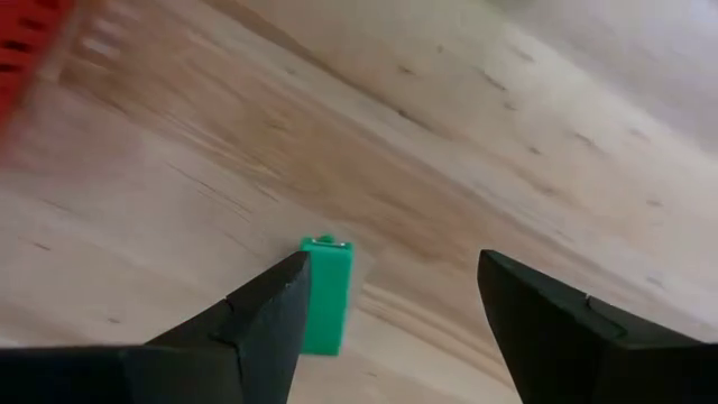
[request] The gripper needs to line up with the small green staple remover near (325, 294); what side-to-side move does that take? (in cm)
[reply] Just about 2.3 cm left.
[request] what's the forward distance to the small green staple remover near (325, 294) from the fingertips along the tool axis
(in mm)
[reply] The small green staple remover near (325, 294): 7 mm.
